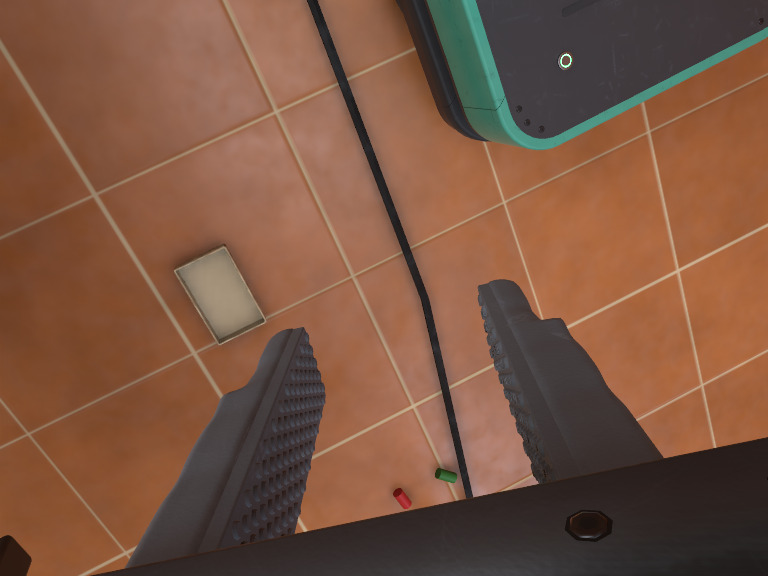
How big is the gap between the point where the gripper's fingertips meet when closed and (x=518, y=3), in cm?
65.8

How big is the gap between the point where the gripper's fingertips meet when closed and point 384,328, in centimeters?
94.5

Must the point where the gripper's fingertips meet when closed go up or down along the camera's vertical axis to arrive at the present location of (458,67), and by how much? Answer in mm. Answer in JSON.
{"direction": "up", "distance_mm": 300}

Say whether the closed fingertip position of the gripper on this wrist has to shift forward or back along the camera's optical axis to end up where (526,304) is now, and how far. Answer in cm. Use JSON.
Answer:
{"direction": "back", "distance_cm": 2.7}

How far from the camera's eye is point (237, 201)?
0.99m

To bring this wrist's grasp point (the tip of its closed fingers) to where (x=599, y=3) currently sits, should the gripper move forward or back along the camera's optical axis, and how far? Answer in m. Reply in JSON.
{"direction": "forward", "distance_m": 0.568}

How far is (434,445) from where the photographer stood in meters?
1.25

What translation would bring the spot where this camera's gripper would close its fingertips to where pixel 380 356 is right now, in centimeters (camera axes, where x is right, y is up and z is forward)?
(-1.1, -11.1, 96.1)

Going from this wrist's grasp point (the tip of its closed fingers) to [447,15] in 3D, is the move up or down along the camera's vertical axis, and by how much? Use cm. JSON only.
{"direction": "up", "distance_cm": 34.8}

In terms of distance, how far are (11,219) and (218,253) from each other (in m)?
0.30

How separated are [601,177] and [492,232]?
228 mm

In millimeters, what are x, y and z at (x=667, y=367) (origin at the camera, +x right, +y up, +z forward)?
(609, -171, 1330)

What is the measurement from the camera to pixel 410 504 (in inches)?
49.42

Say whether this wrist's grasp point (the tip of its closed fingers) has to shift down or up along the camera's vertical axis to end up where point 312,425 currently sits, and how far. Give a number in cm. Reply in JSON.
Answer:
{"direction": "down", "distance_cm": 2.1}

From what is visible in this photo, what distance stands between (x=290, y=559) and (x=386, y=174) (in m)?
0.99

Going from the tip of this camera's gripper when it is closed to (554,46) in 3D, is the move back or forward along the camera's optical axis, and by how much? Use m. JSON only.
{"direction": "forward", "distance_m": 0.567}

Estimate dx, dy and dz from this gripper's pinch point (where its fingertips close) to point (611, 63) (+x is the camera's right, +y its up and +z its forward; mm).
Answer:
(283, 300, 598)

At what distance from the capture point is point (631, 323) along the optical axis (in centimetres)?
126.6

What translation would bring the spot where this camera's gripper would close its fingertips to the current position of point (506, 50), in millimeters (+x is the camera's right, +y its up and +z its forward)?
(141, 298, 550)

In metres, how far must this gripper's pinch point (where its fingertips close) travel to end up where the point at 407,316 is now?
0.95
